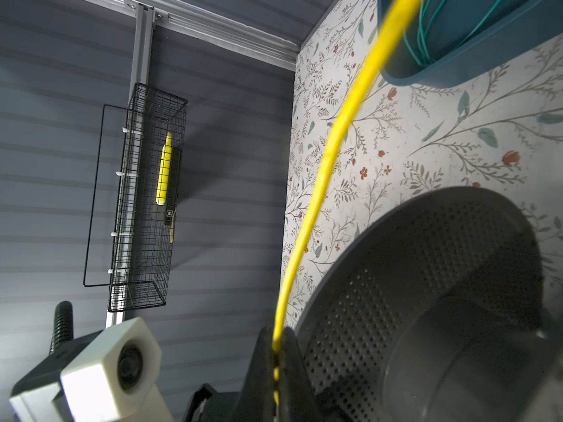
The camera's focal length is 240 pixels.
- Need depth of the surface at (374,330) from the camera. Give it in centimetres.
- 11.4 cm
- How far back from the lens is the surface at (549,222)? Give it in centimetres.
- 17.5 cm
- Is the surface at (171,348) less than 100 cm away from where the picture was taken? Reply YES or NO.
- YES
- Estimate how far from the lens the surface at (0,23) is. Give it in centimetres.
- 44.6 cm
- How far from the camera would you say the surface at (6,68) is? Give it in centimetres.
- 45.1 cm
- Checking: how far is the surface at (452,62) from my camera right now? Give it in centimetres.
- 18.8 cm
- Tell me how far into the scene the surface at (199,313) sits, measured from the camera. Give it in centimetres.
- 60.3 cm
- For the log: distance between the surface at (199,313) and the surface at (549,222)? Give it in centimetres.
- 63.3 cm
